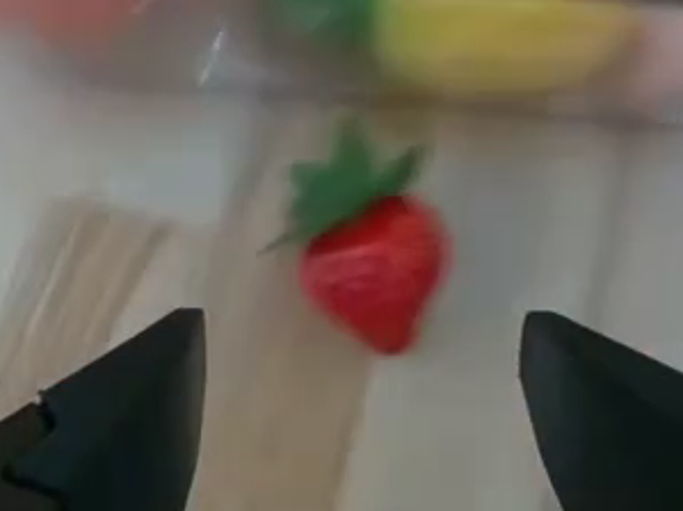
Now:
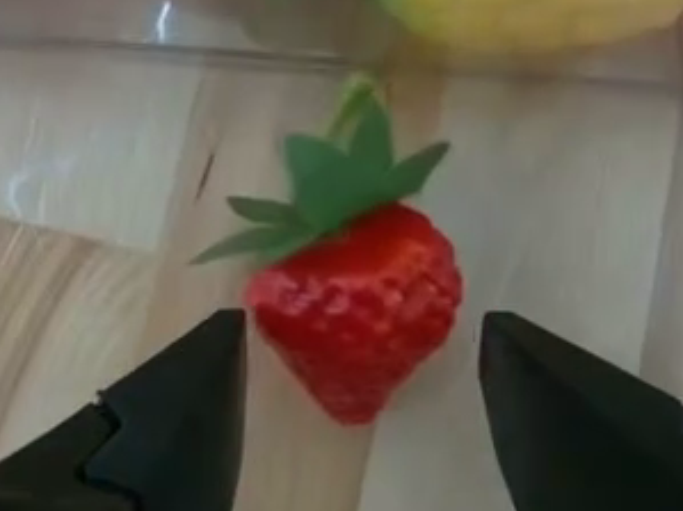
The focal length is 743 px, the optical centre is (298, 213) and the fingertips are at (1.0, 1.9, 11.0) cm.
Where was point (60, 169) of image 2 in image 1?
[148, 172]
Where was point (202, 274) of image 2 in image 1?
[251, 248]
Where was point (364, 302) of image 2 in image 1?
[375, 261]
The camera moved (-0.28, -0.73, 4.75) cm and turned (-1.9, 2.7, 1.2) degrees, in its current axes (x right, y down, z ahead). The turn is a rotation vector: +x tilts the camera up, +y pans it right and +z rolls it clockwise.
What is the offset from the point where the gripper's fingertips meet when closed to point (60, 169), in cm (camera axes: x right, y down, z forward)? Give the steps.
In image 1: (148, 172)
Lens distortion: small
Corrected for the turn = (148, 172) rotated by (1.9, -2.7, -1.2) degrees = (110, 150)
Shift in x = 110 - 60 = 50 px
Pixels from centre = 110 - 298 = -188 px
Depth = (focal length * move right - pixels from centre * move ahead) / shift = (743 * (-0.28) - (-188) * 4.75) / 50 = (-208.04 - (-893)) / 50 = 684.96 / 50 = 13.7 cm
Right of the camera = (x - centre x) * depth / focal length = (60 - 298) * 13.7 / 743 = -4.4 cm
Down from the camera = (y - centre y) * depth / focal length = (169 - 213) * 13.7 / 743 = -0.8 cm
Offset = (right, down, depth) - fingertips = (-4.4, -0.8, 13.7) - (1.0, 1.9, 11.0) = (-5.4, -2.7, 2.7) cm
Between the fingers? no
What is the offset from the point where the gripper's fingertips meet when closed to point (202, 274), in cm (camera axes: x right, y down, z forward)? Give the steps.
In image 1: (251, 248)
Lens distortion: small
Corrected for the turn = (251, 248) rotated by (1.9, -2.7, -1.2) degrees = (216, 225)
Shift in y = 225 - 274 = -49 px
Pixels from centre = 225 - 213 = 12 px
Depth = (focal length * move down - pixels from centre * move ahead) / shift = (743 * (-0.73) - 12 * 4.75) / (-49) = (-542.39 - 57) / (-49) = -599.39 / (-49) = 12.2 cm
Right of the camera = (x - centre x) * depth / focal length = (202 - 298) * 12.2 / 743 = -1.6 cm
Down from the camera = (y - centre y) * depth / focal length = (274 - 213) * 12.2 / 743 = 1.0 cm
Offset = (right, down, depth) - fingertips = (-1.6, 1.0, 12.2) - (1.0, 1.9, 11.0) = (-2.6, -0.9, 1.2) cm
Between the fingers? maybe
